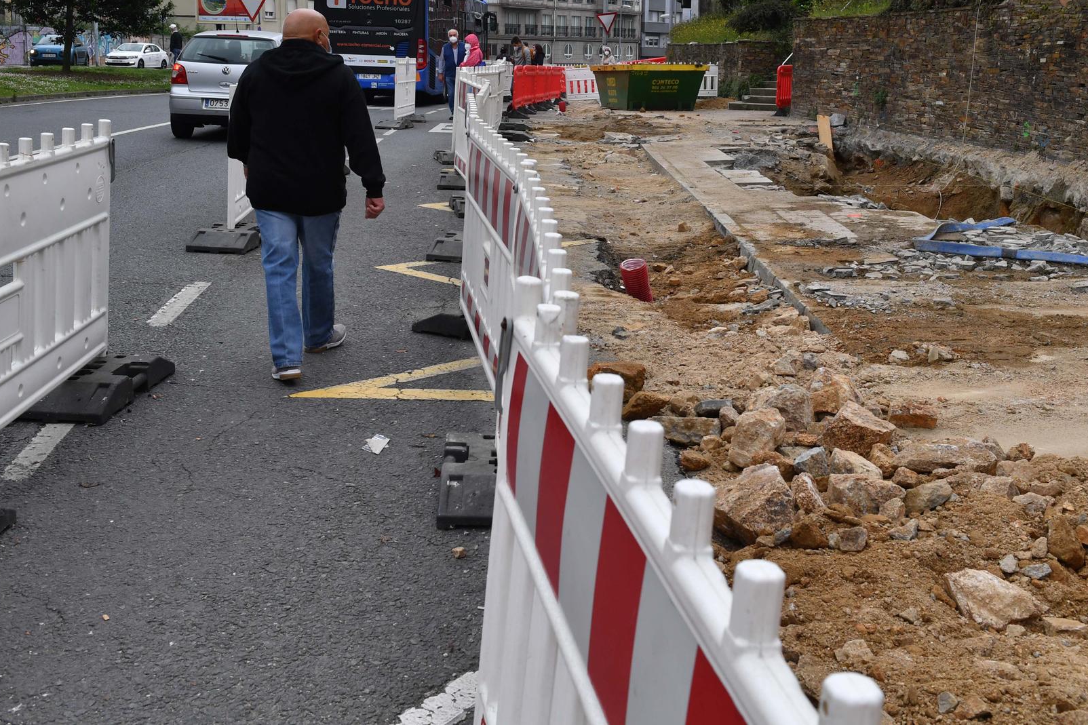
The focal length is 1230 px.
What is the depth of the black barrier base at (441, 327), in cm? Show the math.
Edges: (411, 325), (470, 332)
Physical size ≈ 36.6 cm
Size in pixels = √((470 − 411)² + (332 − 325)²) = 59 px
Depth = focal length × physical size / size in pixels = 1230 × 36.6 / 59 = 763.0 cm
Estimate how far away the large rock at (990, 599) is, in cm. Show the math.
Edges: (946, 574), (1032, 616)
Physical size ≈ 28.7 cm
Size in pixels = √((1032 − 946)² + (616 − 574)²) = 96 px
Depth = focal length × physical size / size in pixels = 1230 × 28.7 / 96 = 367.7 cm
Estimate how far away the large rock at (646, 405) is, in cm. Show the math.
Edges: (622, 408), (669, 402)
Physical size ≈ 22.2 cm
Size in pixels = √((669 − 622)² + (408 − 402)²) = 47 px
Depth = focal length × physical size / size in pixels = 1230 × 22.2 / 47 = 581.0 cm
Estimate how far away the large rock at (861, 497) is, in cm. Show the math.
Edges: (828, 487), (905, 493)
Physical size ≈ 28.7 cm
Size in pixels = √((905 − 828)² + (493 − 487)²) = 77 px
Depth = focal length × physical size / size in pixels = 1230 × 28.7 / 77 = 458.5 cm
